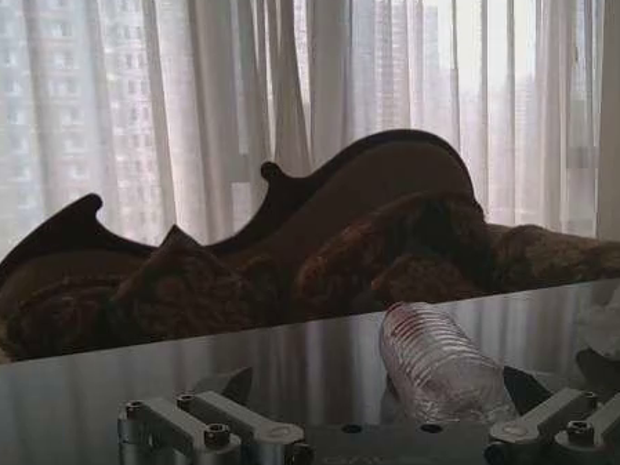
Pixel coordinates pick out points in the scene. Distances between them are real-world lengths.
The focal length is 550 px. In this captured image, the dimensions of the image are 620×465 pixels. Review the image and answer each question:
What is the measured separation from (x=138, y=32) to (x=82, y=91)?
31.8cm

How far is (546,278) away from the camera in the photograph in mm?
1467

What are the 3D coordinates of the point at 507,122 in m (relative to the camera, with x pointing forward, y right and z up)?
(2.758, 1.024, 0.576)

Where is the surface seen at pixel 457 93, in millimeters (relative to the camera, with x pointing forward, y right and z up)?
(2664, 734, 695)

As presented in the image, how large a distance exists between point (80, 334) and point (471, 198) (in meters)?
1.249

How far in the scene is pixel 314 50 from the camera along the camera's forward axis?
242.9cm

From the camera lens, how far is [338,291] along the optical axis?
1.573 m

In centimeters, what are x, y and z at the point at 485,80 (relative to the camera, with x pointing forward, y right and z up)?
(270.1, 88.7, 77.0)

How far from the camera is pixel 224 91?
90.58 inches

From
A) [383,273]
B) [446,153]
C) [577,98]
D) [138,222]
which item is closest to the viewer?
[383,273]

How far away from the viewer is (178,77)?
224.4 centimetres

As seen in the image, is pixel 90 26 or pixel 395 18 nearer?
pixel 90 26

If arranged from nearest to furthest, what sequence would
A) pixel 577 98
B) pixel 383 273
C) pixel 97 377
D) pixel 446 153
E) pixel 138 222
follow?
pixel 97 377, pixel 383 273, pixel 446 153, pixel 138 222, pixel 577 98

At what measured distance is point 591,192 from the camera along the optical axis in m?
2.998

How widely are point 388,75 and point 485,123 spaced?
0.572 m

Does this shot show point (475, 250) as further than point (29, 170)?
No

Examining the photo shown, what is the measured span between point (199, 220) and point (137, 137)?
0.408 meters

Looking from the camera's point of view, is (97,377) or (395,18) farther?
(395,18)

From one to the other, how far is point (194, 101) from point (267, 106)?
308mm

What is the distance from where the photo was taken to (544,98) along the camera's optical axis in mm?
2853

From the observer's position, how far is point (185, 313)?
136.0cm

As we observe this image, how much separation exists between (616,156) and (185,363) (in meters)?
2.389

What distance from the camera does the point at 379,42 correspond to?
2.530 m
